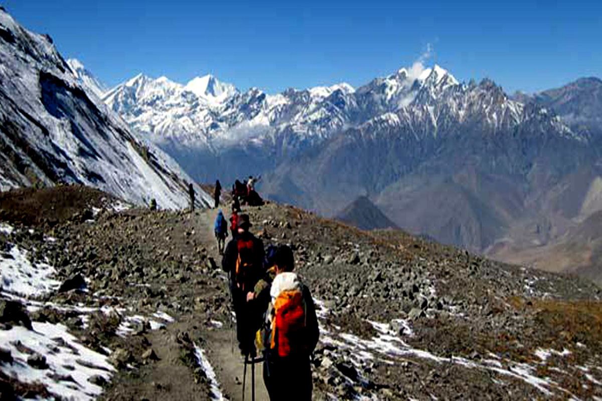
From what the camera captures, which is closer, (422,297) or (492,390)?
(492,390)

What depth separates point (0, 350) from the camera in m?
10.8

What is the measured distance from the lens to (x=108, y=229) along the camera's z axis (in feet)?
136

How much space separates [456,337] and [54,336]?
19.9 meters

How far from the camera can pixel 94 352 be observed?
45.8 ft

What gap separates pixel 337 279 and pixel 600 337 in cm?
1632

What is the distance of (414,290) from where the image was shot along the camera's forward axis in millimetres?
34719

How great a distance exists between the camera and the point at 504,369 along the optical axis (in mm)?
25156

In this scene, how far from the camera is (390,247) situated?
50219 mm

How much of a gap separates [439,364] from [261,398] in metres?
11.5

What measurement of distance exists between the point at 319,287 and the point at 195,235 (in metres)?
11.9

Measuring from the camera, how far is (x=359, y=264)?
39.1 m

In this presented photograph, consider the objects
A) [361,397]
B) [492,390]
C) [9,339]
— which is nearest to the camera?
[9,339]

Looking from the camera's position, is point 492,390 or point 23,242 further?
point 23,242

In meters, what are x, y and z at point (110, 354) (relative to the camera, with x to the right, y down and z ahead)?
(-4.93, 3.98, 14.09)

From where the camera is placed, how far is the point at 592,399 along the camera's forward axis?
24203mm

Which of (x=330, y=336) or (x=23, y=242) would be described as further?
(x=23, y=242)

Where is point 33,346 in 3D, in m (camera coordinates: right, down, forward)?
(-5.97, 3.27, 12.21)

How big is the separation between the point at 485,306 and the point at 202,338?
75.3 feet

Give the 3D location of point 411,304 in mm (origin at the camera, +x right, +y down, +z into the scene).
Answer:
(6448, 6096, 31969)

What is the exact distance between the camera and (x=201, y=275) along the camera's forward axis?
1142 inches

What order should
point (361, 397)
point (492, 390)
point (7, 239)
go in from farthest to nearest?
point (7, 239)
point (492, 390)
point (361, 397)

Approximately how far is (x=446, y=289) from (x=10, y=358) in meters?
31.1
